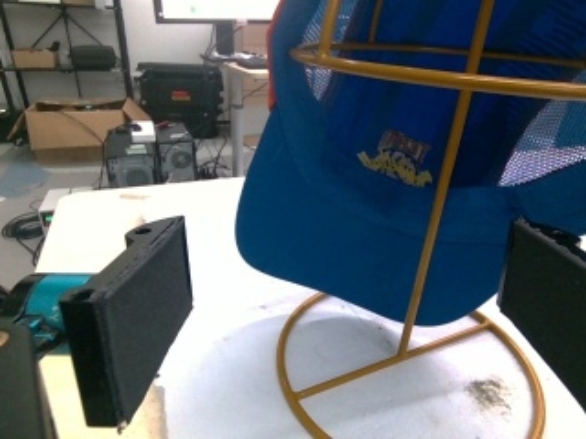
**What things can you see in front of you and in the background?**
I can see a blue cap on a gold-coloured wire stand, a white table, a teal and black object, a cardboard box, a black case, some cables and shelving.

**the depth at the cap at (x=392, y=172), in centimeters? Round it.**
25

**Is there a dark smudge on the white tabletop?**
Yes, there is a dark smudge on the tabletop at the lower right.

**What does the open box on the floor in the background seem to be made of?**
Brown cardboard

